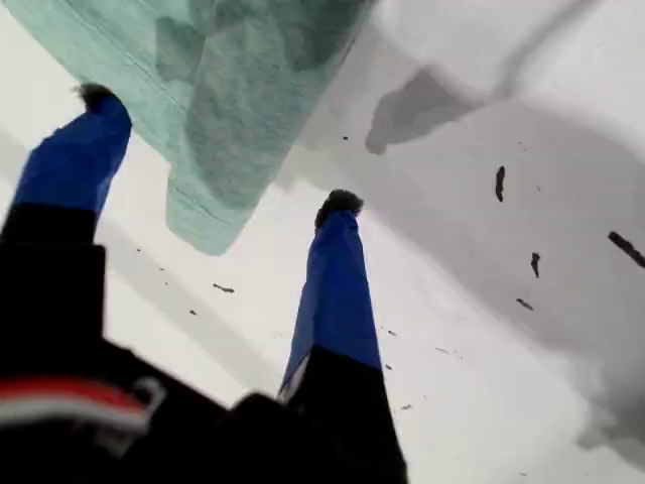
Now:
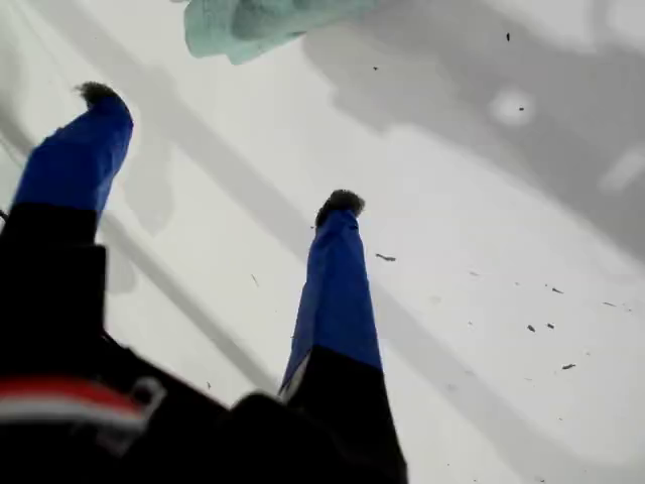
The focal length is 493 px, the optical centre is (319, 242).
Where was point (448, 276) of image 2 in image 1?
[288, 309]
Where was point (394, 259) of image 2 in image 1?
[233, 291]
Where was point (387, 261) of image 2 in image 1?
[225, 292]
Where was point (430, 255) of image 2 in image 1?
[266, 289]
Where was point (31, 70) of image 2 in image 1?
out of view
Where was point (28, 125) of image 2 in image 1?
out of view
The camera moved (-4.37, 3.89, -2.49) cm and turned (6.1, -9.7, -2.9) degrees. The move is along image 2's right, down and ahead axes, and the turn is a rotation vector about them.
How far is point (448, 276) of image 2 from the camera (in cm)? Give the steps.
Match in image 1: (288, 309)
Lens distortion: small
Without the rotation = (288, 309) rotated by (-6.1, 9.7, 2.9) degrees = (367, 364)
Shift in y = 364 - 276 = 88 px
Pixels from centre = 364 - 242 = 122 px
Depth = (focal length * move down - pixels from centre * move ahead) / shift = (493 * 3.89 - 122 * (-2.49)) / 88 = (1917.77 - (-303.78)) / 88 = 2221.55 / 88 = 25.2 cm
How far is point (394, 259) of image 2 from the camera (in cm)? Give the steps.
Match in image 1: (233, 291)
Lens distortion: small
Without the rotation = (233, 291) rotated by (-6.1, 9.7, 2.9) degrees = (313, 341)
Shift in y = 341 - 259 = 82 px
Pixels from centre = 341 - 242 = 99 px
Depth = (focal length * move down - pixels from centre * move ahead) / shift = (493 * 3.89 - 99 * (-2.49)) / 82 = (1917.77 - (-246.51)) / 82 = 2164.28 / 82 = 26.4 cm
